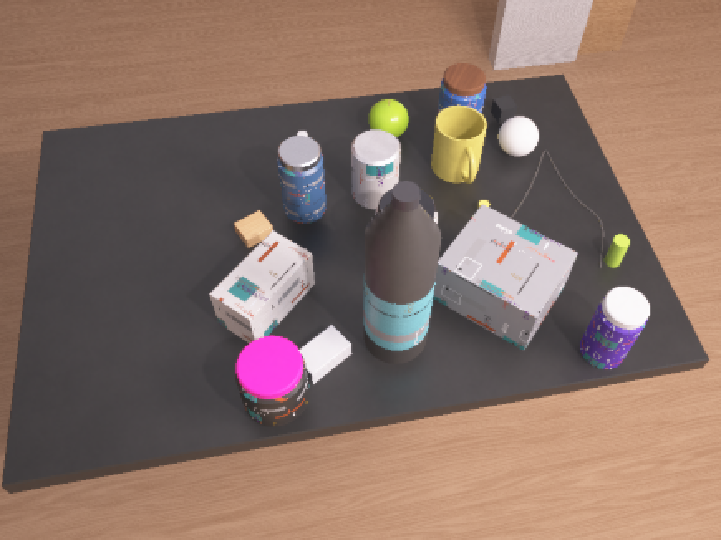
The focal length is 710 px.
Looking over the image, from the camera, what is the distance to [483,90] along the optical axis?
1.133m

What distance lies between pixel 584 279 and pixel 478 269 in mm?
204

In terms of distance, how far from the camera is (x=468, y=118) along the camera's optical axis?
114.4 centimetres

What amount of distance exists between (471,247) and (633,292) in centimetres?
22.1

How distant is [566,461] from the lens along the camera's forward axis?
170.9 cm

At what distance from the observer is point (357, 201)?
3.716 feet

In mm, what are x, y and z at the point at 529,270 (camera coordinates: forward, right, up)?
(956, 229, -1)

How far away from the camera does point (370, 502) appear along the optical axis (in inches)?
65.30

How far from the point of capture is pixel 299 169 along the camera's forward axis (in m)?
1.012

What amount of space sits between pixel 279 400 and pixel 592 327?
1.367 feet

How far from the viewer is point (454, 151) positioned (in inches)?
43.54

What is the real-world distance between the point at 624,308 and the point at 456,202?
1.151ft

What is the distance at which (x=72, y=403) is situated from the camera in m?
0.950

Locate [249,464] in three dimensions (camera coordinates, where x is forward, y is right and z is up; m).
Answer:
(1.712, -0.261, -0.460)

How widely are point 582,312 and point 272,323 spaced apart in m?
0.446

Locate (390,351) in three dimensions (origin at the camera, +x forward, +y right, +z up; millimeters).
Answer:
(951, 40, -109)

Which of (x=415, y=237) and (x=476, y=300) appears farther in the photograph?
(x=476, y=300)

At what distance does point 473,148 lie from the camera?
110.4cm

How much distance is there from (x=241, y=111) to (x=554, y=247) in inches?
23.97
